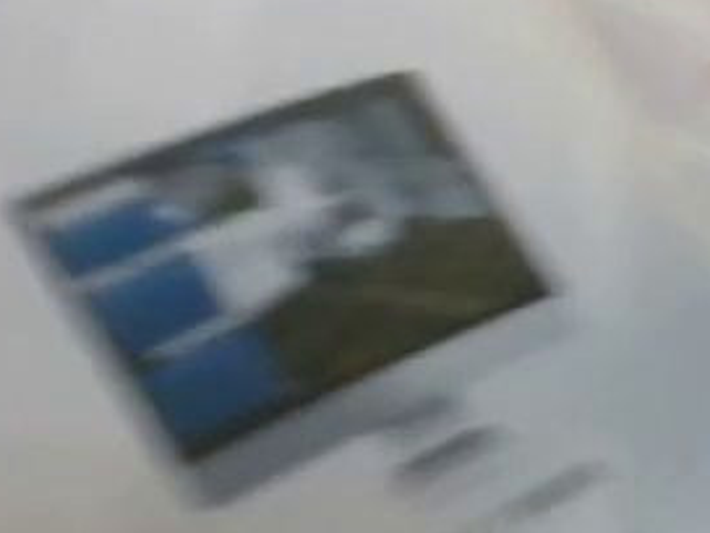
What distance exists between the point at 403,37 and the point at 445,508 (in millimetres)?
86

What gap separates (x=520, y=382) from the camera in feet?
0.790

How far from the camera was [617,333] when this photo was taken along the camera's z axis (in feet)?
0.829

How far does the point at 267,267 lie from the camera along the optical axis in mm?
229

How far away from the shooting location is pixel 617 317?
0.254m

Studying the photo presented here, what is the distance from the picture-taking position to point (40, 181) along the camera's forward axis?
22.3 cm

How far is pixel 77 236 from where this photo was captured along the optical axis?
8.62 inches

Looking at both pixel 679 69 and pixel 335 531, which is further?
pixel 679 69

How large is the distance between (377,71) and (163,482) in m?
0.086

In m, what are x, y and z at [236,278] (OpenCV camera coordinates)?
(-0.017, 0.002, 0.226)

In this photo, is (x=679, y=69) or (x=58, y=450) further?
(x=679, y=69)

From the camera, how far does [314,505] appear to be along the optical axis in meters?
0.214

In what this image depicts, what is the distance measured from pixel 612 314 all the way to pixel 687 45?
0.067 meters

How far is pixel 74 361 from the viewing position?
211mm

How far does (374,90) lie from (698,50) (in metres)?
0.073

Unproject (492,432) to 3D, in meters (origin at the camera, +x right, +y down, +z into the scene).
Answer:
(0.020, 0.025, 0.234)

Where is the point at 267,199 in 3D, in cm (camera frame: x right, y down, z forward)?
(-1.3, -1.0, 23.5)

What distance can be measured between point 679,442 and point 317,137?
0.244 feet

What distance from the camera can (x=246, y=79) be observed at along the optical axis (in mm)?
250

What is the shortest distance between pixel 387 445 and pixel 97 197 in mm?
53
